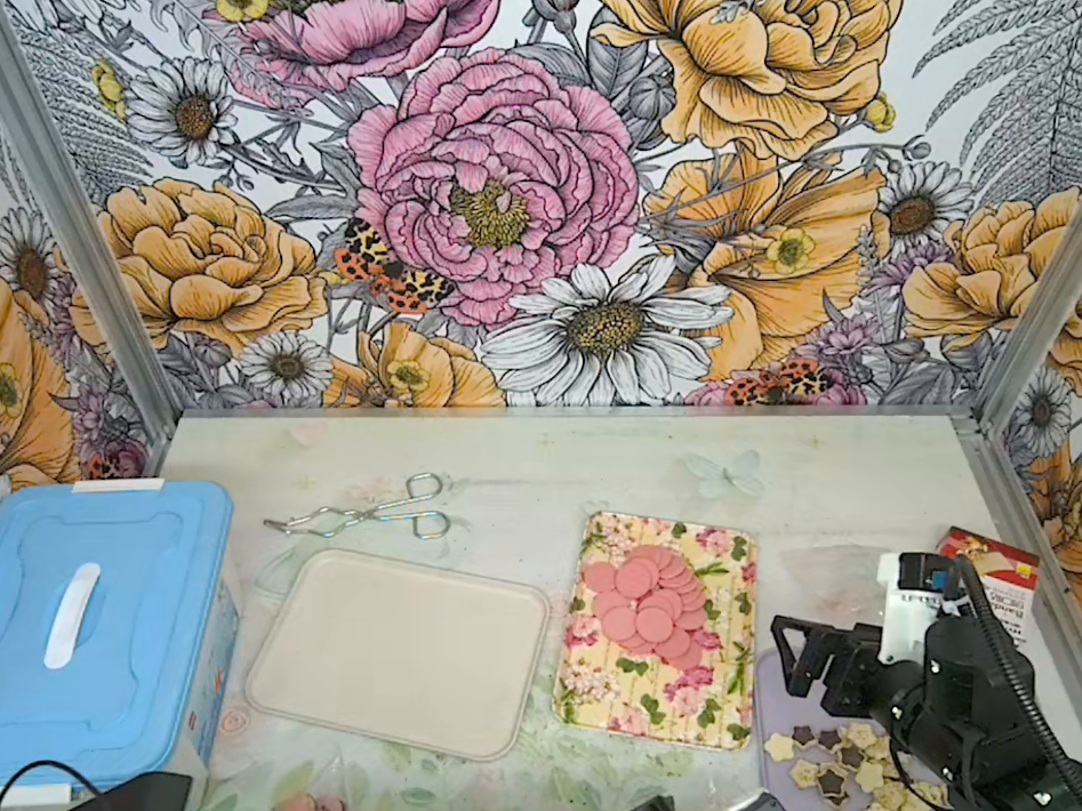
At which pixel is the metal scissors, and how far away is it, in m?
(421, 490), 1.156 m
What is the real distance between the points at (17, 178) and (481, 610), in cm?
69.2
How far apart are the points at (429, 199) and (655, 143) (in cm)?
27.2
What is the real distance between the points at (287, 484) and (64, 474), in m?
0.262
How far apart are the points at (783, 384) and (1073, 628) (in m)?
0.485
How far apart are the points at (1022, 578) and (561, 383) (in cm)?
64.0
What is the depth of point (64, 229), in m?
1.008
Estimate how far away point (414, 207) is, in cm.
103.8
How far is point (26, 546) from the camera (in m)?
0.873
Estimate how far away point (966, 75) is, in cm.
92.3
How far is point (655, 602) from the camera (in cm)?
102.1
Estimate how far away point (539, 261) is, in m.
1.097
